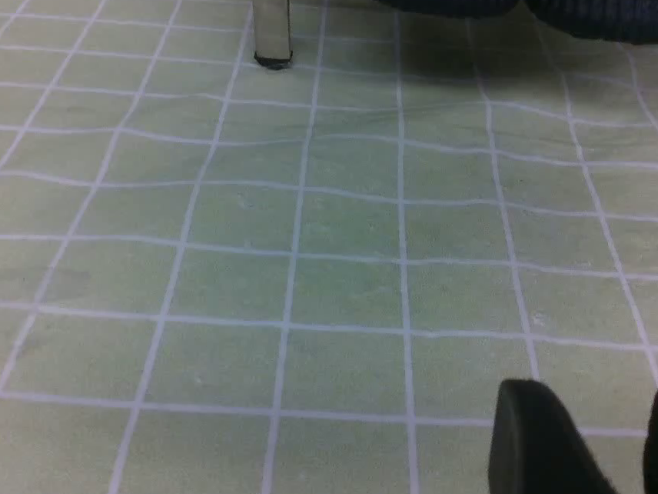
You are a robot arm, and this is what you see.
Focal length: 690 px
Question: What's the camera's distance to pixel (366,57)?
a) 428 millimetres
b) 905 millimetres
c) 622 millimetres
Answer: a

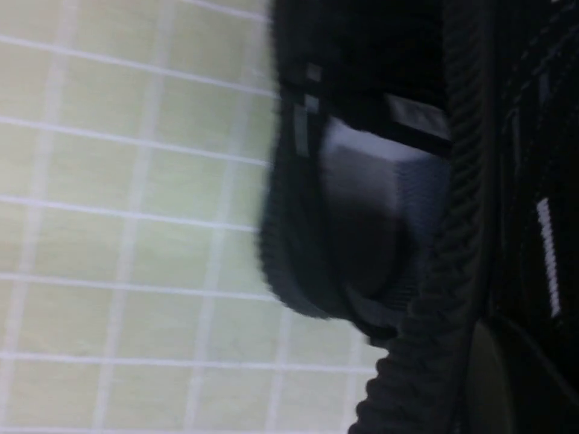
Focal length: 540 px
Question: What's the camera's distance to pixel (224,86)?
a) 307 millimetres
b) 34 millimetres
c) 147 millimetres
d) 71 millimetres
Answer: a

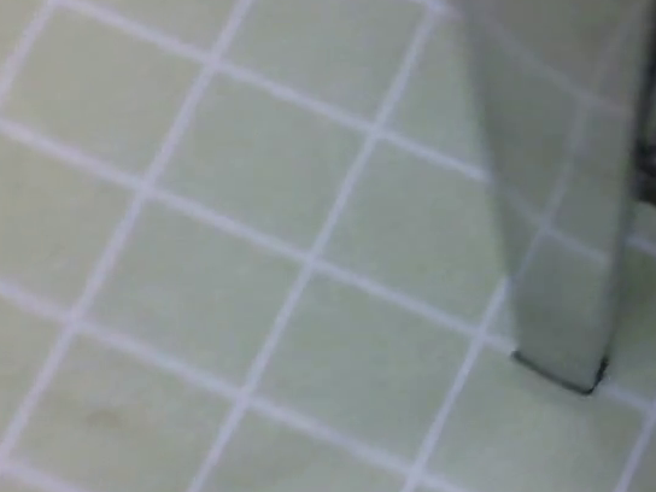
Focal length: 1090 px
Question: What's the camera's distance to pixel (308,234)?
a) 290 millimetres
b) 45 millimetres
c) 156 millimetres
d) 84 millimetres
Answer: a

